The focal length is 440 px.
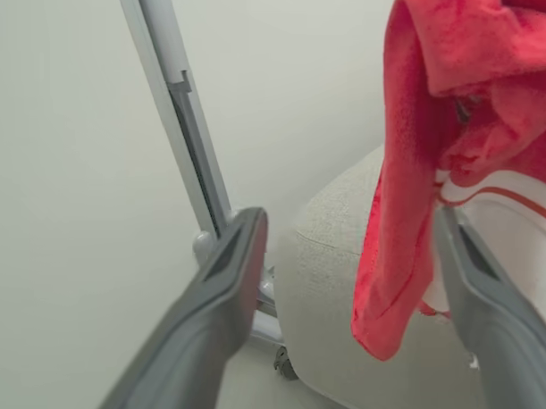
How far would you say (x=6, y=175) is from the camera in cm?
58.1

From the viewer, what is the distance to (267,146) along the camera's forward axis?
0.867m

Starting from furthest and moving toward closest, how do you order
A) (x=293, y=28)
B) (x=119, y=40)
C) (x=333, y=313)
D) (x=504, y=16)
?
(x=293, y=28), (x=119, y=40), (x=333, y=313), (x=504, y=16)

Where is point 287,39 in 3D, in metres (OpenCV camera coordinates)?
(0.029, -0.321, 0.852)

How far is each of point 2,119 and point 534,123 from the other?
0.601 meters

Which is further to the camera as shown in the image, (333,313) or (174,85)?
(174,85)

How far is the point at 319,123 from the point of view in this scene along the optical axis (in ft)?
3.151

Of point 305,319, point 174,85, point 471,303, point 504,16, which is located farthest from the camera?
point 174,85

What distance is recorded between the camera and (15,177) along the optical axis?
0.587 m

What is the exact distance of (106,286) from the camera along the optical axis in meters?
0.691

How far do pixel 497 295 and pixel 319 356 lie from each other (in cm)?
49.3

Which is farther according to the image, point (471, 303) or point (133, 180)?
point (133, 180)

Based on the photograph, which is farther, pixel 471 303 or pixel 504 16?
pixel 504 16

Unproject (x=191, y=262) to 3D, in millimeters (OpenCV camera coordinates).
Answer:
(-132, 98, 790)

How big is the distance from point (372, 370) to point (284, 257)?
167mm

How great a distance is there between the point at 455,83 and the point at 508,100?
0.016 m

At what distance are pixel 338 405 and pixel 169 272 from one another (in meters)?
0.350

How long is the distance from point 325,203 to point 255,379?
402 millimetres

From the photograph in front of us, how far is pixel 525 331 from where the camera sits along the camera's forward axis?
62 mm

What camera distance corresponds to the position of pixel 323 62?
93.7 centimetres

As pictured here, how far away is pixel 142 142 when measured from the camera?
693mm

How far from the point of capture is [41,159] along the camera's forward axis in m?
0.603

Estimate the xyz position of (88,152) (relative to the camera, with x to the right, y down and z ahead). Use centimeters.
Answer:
(-24.2, -7.1, 64.2)
